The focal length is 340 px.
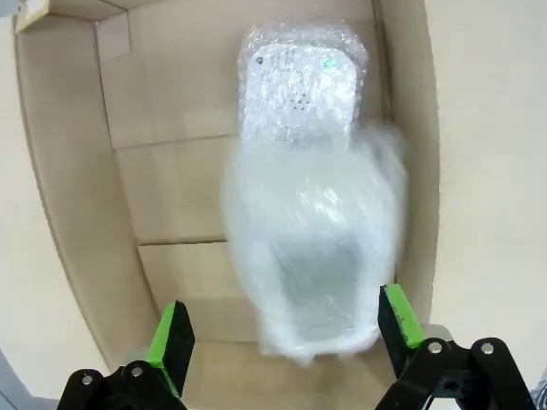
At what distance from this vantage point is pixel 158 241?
324 mm

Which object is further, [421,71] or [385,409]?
[421,71]

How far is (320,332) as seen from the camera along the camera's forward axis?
221 millimetres

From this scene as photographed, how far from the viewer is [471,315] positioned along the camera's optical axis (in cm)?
18.9

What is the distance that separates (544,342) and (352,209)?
19.1cm

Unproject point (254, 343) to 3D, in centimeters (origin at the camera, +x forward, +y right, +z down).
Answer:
(35.3, -2.1, 15.1)

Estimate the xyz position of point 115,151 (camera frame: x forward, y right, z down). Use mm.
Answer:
(298, -148, -51)

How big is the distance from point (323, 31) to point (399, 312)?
0.180 metres

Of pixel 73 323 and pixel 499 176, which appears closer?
pixel 499 176

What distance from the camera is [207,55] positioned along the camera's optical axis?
0.859 ft

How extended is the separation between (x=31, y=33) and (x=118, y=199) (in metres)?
0.172

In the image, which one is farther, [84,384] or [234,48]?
[234,48]

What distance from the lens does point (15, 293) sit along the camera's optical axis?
0.742 ft

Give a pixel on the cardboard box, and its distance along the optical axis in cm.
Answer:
[74,162], 24.4 cm

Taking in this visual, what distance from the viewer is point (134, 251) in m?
0.322

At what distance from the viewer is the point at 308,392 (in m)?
0.284

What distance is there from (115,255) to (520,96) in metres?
0.330

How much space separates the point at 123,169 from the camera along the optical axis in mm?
303
